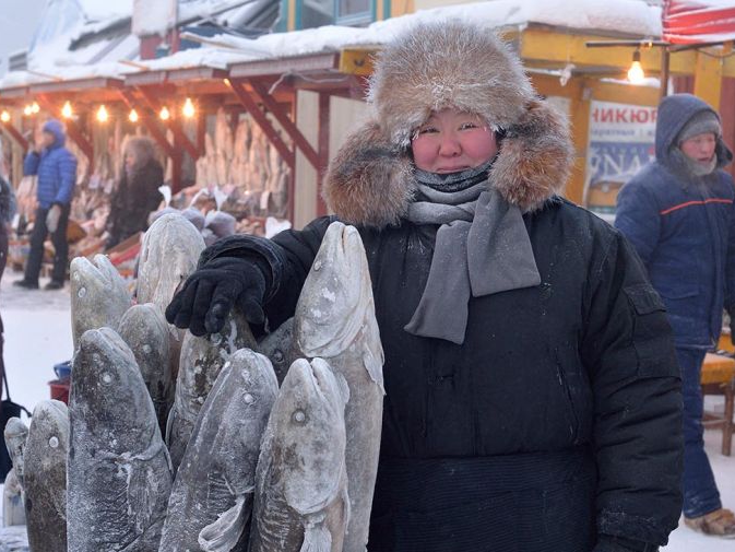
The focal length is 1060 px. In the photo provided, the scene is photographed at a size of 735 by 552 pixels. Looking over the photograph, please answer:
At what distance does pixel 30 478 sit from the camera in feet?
5.81

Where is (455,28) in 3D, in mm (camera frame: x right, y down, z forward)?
(173, -484, 2087)

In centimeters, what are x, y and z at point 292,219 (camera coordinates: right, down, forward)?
(-72, -54, 1007)

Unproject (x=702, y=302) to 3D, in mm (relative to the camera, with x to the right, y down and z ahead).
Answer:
(1347, 105, 4326)

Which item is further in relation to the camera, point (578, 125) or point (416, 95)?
point (578, 125)

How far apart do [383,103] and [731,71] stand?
227 inches

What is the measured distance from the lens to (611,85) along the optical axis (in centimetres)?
806

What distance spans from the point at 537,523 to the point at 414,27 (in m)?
1.00

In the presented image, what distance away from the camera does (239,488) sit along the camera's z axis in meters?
1.57

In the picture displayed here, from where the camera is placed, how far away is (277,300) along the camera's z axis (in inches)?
75.1

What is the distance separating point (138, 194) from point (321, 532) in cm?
982

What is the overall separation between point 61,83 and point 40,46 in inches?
371

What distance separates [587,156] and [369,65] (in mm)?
2143

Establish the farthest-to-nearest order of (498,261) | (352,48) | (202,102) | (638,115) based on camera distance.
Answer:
(202,102) > (638,115) > (352,48) > (498,261)

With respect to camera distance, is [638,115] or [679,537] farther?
[638,115]

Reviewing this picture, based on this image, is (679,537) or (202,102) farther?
(202,102)

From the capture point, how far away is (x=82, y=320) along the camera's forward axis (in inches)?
77.6

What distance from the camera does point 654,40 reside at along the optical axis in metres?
6.24

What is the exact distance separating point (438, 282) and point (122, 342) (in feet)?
1.90

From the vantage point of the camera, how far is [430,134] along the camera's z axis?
2.02 metres

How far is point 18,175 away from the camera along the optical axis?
1669cm

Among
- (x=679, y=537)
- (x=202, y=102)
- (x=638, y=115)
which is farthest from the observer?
(x=202, y=102)

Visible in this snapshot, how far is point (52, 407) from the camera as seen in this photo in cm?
176
